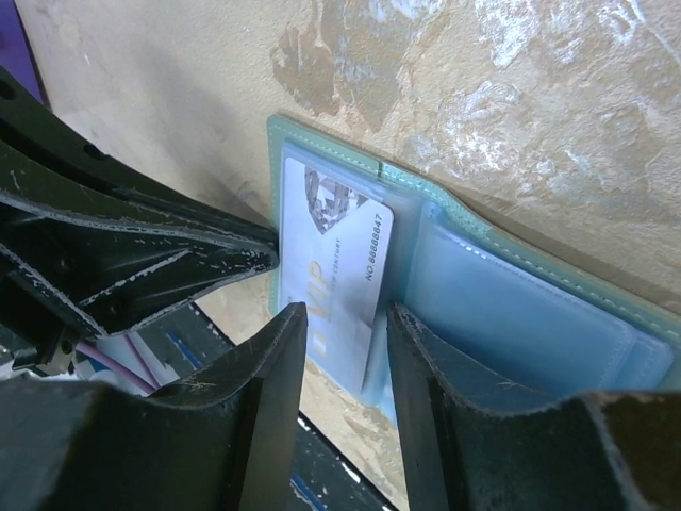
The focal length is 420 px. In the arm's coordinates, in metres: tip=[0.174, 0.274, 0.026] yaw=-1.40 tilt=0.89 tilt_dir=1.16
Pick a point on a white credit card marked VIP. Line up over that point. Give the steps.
White credit card marked VIP: pixel (336, 229)
Going straight down, the gripper lands at: (356, 306)
Offset right in the image ≈ -0.010 m
Offset up in the image ≈ 0.027 m
Image right, in the arm's axes = (cos(yaw), sin(yaw)) = (cos(-1.40), sin(-1.40)) = (0.170, -0.985)
Image up, in the arm's axes = (-sin(yaw), cos(yaw)) = (0.985, 0.170)
Move = offset right × image right + offset up × image up = -0.010 × (0.170, -0.985) + 0.027 × (0.985, 0.170) = (0.025, 0.014) m
Target = tip + move = (0.174, 0.274) + (0.025, 0.014) = (0.199, 0.288) m
Distance to move = √(0.025² + 0.014²) = 0.029 m
Lined up before moving (within 0.02 m)? 0.029 ≥ 0.02, so no
